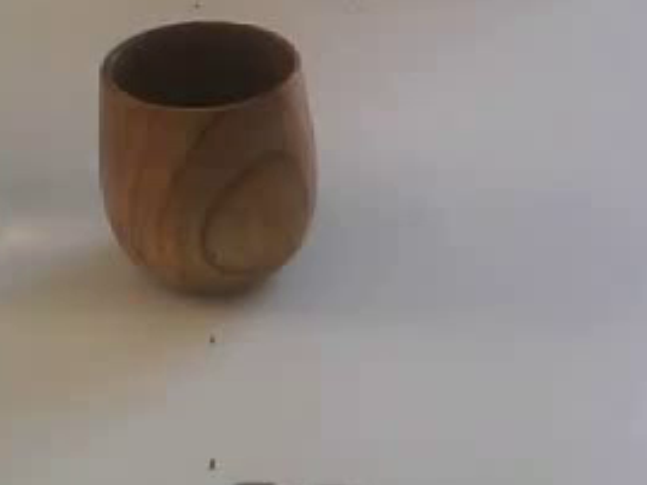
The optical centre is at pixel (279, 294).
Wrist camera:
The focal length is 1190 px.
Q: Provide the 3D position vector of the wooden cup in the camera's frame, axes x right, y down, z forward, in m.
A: (-0.035, -0.084, 0.456)
